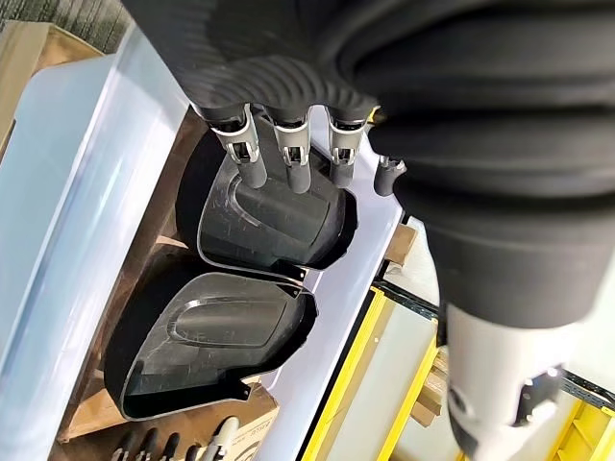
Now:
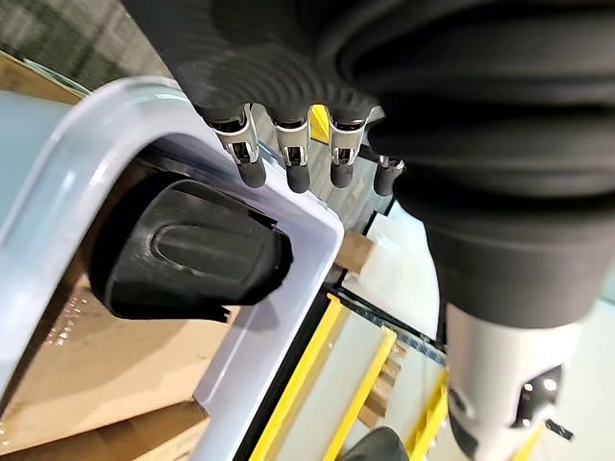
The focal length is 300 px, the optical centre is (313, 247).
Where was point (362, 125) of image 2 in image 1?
on the gripper
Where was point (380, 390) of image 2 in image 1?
[433, 385]
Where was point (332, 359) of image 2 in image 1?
[379, 354]
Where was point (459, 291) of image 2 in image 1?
on the gripper
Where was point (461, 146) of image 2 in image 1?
on the gripper
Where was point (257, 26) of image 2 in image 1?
on the gripper
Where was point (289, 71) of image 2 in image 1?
on the gripper
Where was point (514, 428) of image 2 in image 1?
on the gripper
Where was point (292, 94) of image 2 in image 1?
on the gripper
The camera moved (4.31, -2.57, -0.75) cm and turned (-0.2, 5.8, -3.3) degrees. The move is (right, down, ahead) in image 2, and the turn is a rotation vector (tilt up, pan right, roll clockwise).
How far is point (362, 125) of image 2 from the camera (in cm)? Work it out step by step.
In image 1: it moves with the camera, so can't triangulate
Depth by eye ≈ 13.7 cm
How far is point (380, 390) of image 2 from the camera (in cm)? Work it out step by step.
In image 1: (433, 385)
Lens distortion: small
With the camera's turn undone = (433, 385) rotated by (0.2, -5.8, 3.3) degrees = (391, 385)
Shift in x = 391 − 380 = 11 px
Pixels from centre = 391 − 313 = 78 px
Depth = (focal length × move right − pixels from centre × move ahead) / shift = (300 × 4.31 − 78 × (-0.75)) / 11 = (1293 − (-58.5)) / 11 = 1351.5 / 11 = 122.9 cm
